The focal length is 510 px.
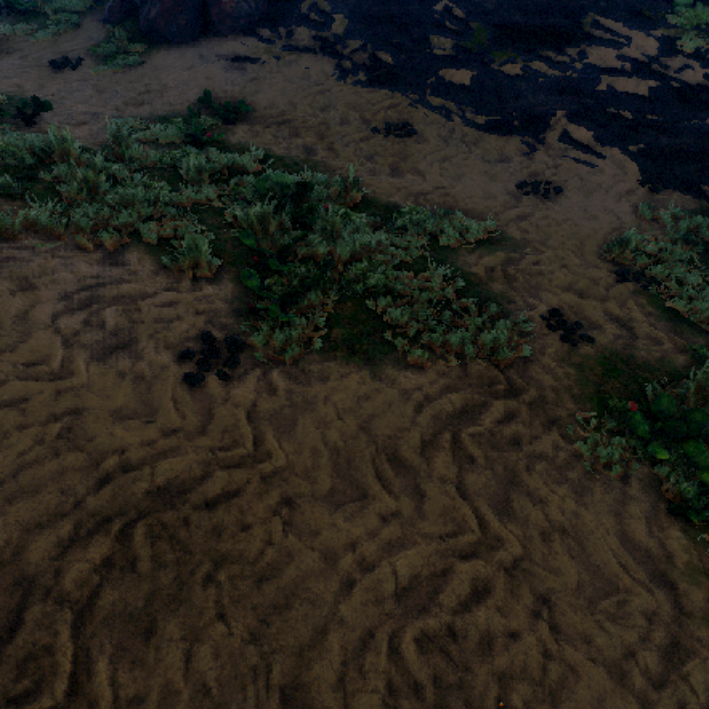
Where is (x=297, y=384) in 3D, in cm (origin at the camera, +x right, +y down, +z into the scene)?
(-40, 20, 366)

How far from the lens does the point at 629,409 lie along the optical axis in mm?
3753

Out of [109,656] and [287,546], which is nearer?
[109,656]

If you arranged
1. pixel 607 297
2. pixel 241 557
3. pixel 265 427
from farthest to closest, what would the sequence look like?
pixel 607 297
pixel 265 427
pixel 241 557

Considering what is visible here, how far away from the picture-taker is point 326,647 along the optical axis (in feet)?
7.46

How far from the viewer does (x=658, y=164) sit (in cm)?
768

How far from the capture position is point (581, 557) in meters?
2.78

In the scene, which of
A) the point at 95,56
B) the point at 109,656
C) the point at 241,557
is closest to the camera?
the point at 109,656

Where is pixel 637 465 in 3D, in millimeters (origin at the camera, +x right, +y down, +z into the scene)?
(1883, 735, 3346)

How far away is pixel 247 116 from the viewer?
8.76 m

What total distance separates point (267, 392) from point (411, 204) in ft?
13.5

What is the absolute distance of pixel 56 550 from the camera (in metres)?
2.47

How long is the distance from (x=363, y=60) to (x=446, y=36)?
5.78 ft

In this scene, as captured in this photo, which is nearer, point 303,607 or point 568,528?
point 303,607

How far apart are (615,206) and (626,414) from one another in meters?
4.67

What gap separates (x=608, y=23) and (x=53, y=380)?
1153cm

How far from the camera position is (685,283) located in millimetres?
5633

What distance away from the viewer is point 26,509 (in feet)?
8.51

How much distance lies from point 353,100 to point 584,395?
7.63 meters

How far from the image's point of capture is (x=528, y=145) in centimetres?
840

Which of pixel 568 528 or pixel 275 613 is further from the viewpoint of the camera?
pixel 568 528

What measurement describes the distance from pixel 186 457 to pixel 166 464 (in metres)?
0.12

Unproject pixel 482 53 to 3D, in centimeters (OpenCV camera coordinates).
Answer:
(249, -586, 975)
